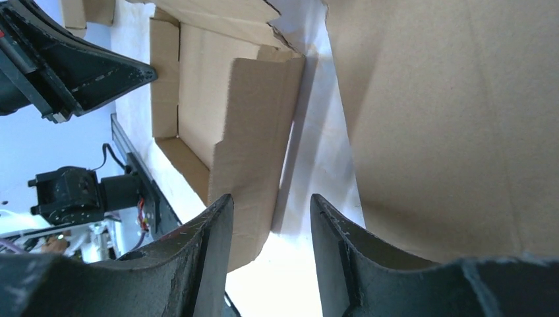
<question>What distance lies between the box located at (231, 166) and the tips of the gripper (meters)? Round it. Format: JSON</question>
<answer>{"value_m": 0.03}</answer>
